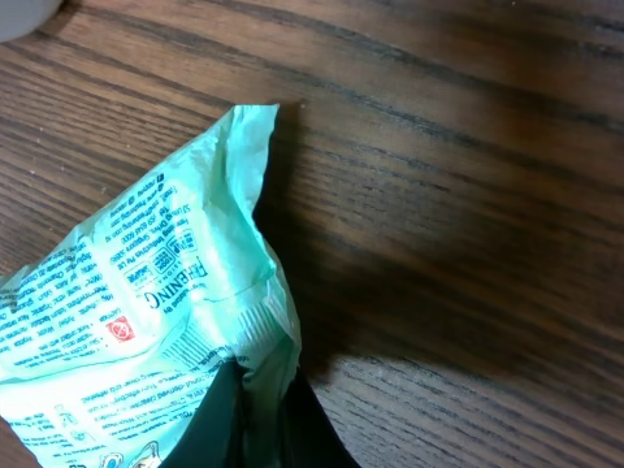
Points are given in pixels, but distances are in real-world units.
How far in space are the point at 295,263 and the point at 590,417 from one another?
66 millimetres

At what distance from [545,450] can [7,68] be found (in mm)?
162

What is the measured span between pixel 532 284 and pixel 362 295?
33 mm

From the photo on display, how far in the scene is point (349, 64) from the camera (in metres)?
0.08

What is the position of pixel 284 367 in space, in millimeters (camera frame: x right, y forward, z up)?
(-6, 83, -26)

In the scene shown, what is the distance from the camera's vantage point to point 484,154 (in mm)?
78

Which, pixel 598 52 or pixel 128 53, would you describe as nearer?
pixel 598 52

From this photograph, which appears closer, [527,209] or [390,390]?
[527,209]

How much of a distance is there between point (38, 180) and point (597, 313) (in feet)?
0.46

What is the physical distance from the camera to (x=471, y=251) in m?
0.09

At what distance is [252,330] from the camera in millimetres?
84

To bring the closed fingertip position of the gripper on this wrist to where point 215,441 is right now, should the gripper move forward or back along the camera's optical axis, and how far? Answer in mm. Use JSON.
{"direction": "back", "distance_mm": 34}

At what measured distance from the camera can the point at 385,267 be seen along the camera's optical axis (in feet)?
0.30

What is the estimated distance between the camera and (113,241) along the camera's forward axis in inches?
3.61

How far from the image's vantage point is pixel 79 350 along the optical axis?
10.0 centimetres

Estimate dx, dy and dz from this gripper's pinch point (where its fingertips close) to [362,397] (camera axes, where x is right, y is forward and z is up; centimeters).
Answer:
(2.2, 1.1, -0.5)

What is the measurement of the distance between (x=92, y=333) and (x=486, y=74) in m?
0.10

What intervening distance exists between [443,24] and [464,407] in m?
0.08

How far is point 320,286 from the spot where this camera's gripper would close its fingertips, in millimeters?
26

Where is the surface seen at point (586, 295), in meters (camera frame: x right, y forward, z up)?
(0.049, 0.081, -0.011)

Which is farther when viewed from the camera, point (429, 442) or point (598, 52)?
point (429, 442)

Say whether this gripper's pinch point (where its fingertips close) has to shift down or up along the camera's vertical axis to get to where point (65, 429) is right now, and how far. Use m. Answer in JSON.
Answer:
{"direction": "down", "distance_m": 0.020}

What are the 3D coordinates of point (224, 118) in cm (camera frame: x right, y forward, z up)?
(-1.8, 8.7, 2.4)

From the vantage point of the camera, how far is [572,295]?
0.08 m

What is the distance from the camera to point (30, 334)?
0.10 m
